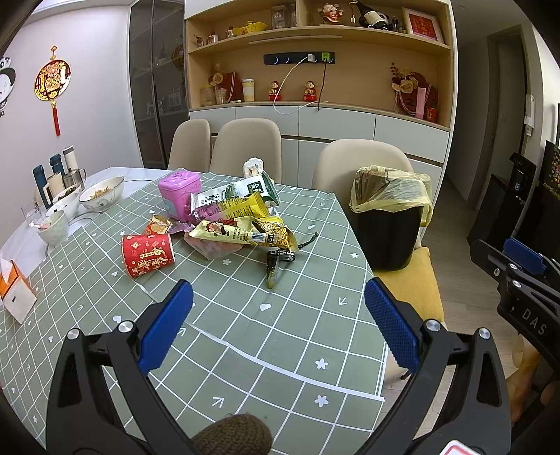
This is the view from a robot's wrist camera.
> Next: pixel (190, 49) or pixel (277, 393), which is closer to the camera?
Of pixel (190, 49) and pixel (277, 393), nearest the camera position is pixel (277, 393).
> Judge whether pixel (206, 95) lies more than 900 mm away from the camera.
yep
> Distance of pixel (273, 305) from the lens, in millimeters?
In camera coordinates, pixel (273, 305) has a depth of 277 mm.
